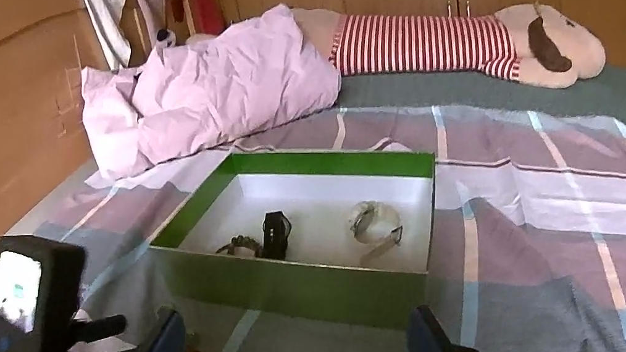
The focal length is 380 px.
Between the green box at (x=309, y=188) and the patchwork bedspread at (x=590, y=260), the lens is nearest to the patchwork bedspread.
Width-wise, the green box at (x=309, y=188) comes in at 287 millimeters.
